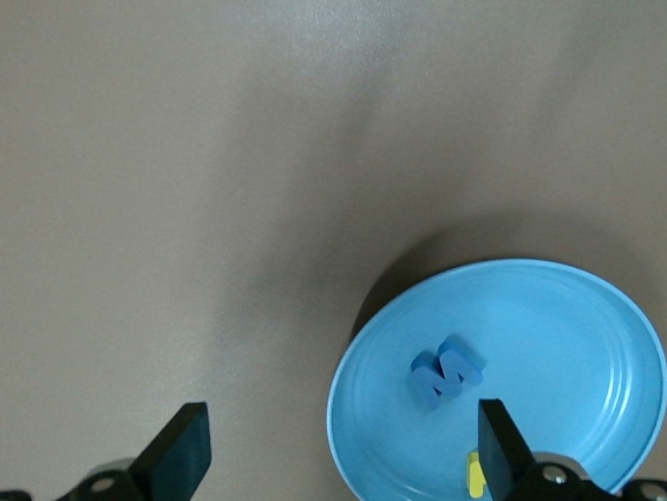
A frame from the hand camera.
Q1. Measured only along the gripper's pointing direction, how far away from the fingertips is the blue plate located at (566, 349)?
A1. 10.7 centimetres

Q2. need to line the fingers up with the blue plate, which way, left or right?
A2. Right

